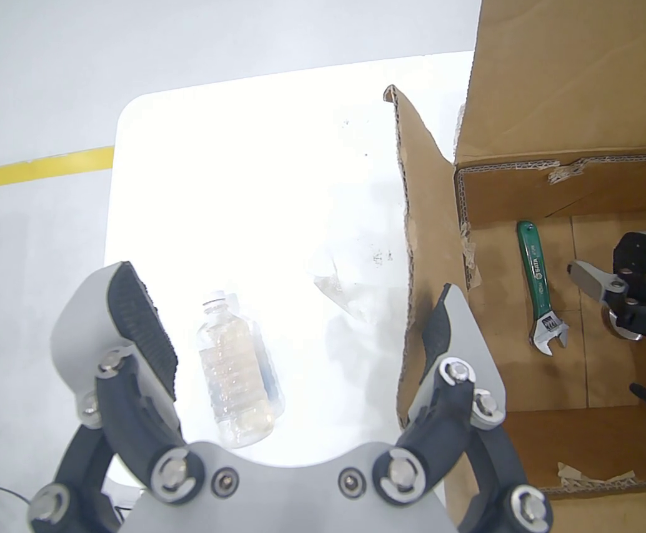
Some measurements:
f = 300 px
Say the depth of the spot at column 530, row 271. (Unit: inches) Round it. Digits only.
14
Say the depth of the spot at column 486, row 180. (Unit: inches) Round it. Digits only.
10
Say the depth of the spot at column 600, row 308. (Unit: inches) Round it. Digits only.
14
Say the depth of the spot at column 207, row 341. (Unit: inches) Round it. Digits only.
14
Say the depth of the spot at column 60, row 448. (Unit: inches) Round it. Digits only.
39
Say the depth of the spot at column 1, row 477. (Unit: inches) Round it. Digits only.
39
